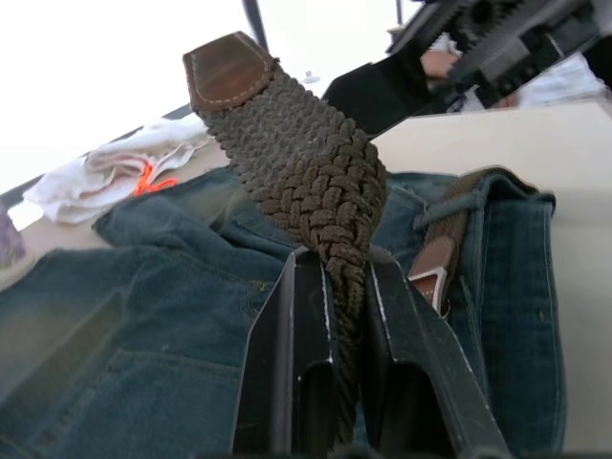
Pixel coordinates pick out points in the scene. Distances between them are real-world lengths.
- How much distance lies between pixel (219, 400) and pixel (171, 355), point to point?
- Looks like 5.7 centimeters.
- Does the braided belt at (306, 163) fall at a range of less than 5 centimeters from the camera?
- No
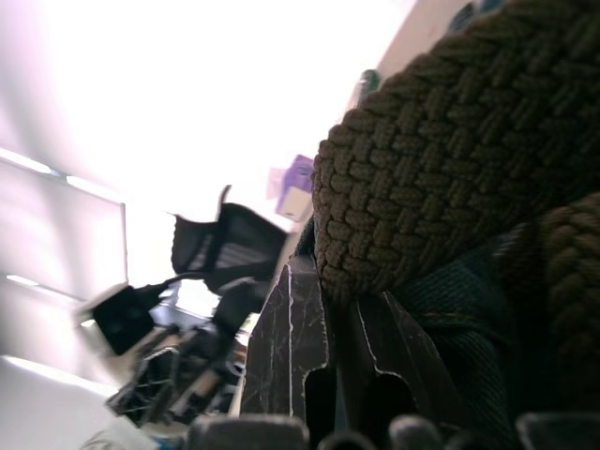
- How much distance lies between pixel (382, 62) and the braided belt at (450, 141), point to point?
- Looks like 66.4 centimeters.
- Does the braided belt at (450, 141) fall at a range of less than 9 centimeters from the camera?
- Yes
